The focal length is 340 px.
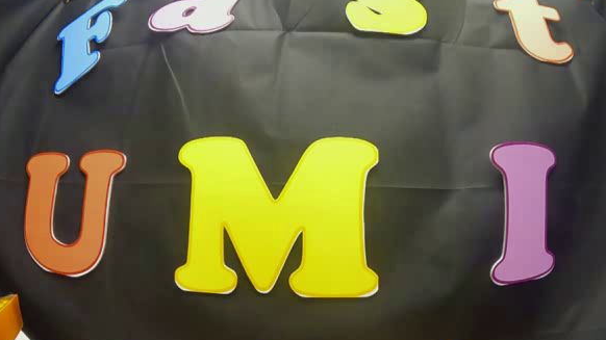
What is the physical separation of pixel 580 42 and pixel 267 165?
87.4 centimetres

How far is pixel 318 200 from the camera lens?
1.731ft

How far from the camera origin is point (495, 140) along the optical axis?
0.532 meters

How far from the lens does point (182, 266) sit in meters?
0.520

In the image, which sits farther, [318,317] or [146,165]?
[146,165]

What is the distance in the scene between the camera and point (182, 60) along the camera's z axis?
0.629m

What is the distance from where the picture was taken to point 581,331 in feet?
1.390

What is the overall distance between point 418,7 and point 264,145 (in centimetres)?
50.3

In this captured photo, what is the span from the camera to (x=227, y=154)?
0.561 m

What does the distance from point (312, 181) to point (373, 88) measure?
22.7 cm

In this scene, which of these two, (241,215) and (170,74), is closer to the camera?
(241,215)

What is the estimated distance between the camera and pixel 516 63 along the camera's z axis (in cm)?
58.4

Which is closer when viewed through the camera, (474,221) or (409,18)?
(474,221)

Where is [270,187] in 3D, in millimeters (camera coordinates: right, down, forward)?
(-54, 32, 542)

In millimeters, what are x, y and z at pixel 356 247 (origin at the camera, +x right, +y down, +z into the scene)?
(83, 139, 504)

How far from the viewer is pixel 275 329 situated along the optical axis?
0.491 metres

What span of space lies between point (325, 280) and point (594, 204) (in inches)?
22.42

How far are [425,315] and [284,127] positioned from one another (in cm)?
43.6

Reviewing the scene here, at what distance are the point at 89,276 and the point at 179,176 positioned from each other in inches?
11.88

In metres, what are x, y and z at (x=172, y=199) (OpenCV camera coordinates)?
(-0.232, 0.052, 0.551)

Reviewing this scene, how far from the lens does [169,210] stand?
0.546 m
